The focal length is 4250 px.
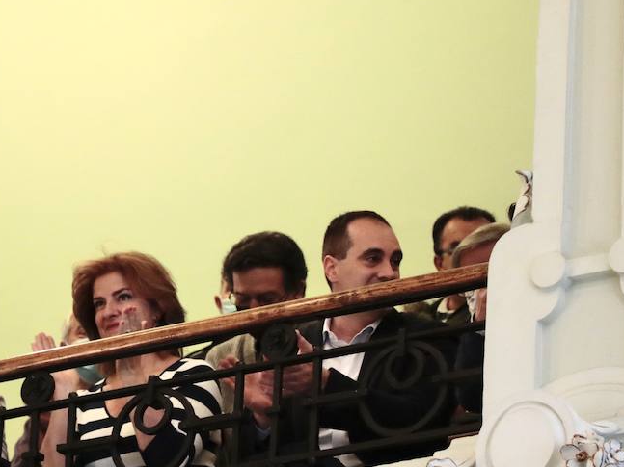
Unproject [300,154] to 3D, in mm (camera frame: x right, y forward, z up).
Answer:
(-47, 17469, 325)

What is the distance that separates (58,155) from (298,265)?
671 cm

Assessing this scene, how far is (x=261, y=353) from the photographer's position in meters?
10.4

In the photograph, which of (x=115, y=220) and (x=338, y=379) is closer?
(x=338, y=379)

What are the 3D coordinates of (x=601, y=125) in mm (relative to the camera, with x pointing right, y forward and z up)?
(660, 9707, 246)

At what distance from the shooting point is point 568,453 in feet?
28.6

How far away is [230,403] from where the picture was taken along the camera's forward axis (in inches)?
430

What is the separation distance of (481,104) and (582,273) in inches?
291

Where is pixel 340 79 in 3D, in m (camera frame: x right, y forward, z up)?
(0.12, 17.50, 0.63)

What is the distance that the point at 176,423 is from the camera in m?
10.9

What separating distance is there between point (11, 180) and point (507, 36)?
297 cm

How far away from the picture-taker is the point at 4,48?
19286 millimetres

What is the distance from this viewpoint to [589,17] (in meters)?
9.92

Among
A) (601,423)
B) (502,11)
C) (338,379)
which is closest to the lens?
(601,423)

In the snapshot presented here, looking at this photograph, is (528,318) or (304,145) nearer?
(528,318)

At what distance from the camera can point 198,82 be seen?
1820 cm

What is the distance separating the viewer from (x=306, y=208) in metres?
17.3

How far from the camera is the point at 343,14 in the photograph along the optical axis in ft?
57.9

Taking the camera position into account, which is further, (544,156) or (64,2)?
(64,2)

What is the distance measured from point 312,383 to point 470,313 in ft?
1.60

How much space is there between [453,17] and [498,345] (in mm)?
7697

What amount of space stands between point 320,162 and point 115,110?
147 cm

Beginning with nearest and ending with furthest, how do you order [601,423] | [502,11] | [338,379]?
1. [601,423]
2. [338,379]
3. [502,11]
